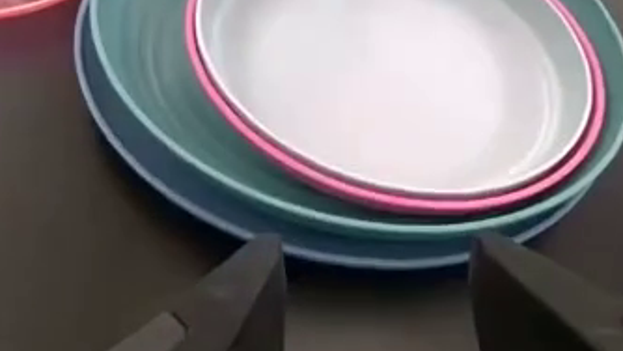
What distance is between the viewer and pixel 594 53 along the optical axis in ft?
0.89

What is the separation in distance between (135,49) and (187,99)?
0.112 ft

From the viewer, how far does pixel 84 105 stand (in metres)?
0.27

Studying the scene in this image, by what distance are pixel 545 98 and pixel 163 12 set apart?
17.5 centimetres

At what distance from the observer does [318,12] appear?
0.949ft

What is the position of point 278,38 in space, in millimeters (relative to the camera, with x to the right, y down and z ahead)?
(-15, -62, 276)

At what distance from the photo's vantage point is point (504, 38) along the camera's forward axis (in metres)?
0.29

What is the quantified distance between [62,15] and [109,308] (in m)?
0.17

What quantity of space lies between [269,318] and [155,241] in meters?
0.16

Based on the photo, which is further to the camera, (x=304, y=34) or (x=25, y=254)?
(x=304, y=34)

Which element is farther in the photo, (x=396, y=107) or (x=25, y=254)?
(x=396, y=107)

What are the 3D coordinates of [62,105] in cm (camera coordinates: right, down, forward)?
(-11.1, -3.1, 27.1)

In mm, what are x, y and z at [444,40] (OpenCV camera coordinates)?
(64, -65, 291)

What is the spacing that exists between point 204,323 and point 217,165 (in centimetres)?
16.0

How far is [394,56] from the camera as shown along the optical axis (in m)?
0.28

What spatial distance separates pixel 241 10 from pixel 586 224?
0.18 metres

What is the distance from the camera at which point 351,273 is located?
0.24 meters

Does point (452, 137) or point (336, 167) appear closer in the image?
point (336, 167)

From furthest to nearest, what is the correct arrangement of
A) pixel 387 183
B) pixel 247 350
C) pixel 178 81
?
pixel 178 81, pixel 387 183, pixel 247 350

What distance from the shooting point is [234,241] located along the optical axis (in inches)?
9.38

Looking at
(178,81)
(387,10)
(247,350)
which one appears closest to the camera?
(247,350)

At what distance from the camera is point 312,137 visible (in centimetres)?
24.3

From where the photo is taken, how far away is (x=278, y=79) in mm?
261
